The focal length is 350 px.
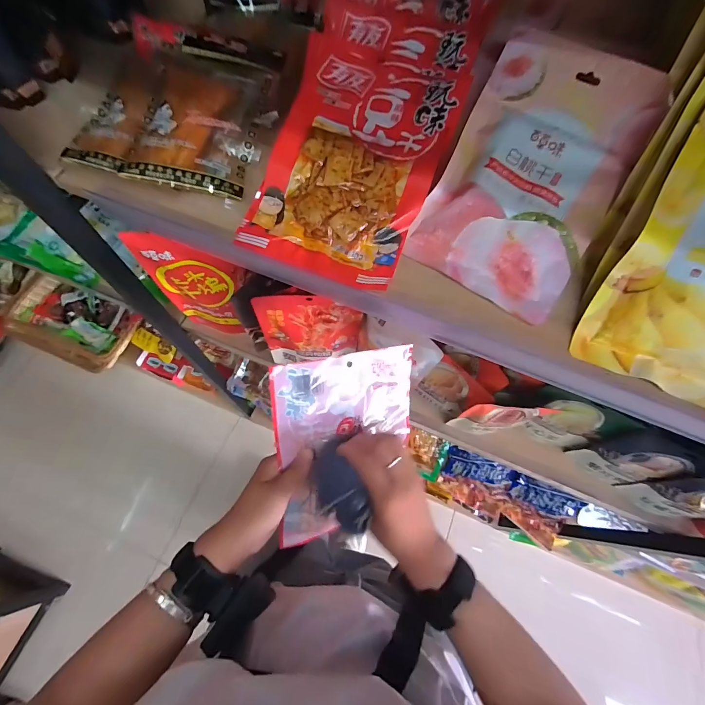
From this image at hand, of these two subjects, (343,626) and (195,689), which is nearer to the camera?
(195,689)

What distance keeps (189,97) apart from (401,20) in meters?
0.25

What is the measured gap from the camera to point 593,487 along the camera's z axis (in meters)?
0.61

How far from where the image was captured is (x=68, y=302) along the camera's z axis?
1.01 metres

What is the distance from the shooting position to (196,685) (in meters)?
0.24

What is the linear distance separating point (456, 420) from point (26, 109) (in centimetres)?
71.2

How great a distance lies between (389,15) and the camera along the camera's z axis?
0.39m

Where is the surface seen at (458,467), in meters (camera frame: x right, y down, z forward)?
(0.274, 0.298, 0.904)

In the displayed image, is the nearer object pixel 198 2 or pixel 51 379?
pixel 198 2

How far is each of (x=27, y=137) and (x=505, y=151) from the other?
540 millimetres

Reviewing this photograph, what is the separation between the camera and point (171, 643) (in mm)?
297

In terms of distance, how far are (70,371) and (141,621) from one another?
160.3 cm

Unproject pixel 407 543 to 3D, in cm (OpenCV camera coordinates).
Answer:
(5.0, 17.4, 31.9)

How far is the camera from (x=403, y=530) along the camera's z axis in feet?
1.07

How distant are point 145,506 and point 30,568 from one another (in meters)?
0.34

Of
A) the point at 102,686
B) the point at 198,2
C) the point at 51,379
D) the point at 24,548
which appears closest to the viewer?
the point at 102,686

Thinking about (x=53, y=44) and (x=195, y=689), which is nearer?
(x=195, y=689)

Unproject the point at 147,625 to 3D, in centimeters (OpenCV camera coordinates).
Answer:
(-17.3, 23.1, 29.6)

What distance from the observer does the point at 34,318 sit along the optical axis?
0.99 meters

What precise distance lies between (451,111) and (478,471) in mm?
789

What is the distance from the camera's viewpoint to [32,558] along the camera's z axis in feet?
3.78

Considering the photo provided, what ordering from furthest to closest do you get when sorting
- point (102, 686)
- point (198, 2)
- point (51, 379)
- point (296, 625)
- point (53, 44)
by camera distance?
1. point (51, 379)
2. point (198, 2)
3. point (53, 44)
4. point (296, 625)
5. point (102, 686)

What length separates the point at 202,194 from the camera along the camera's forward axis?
0.36m
